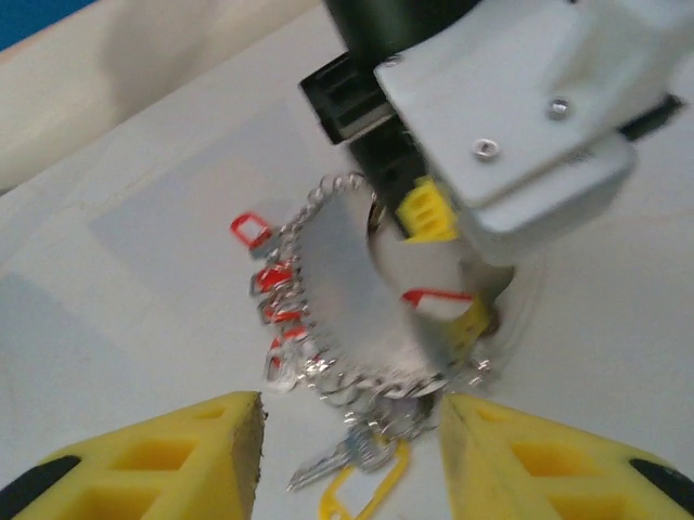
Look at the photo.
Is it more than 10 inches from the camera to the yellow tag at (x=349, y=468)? No
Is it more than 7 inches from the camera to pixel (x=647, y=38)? No
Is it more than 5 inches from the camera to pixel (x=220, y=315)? Yes
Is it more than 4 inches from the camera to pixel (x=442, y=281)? Yes
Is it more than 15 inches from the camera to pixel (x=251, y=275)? No
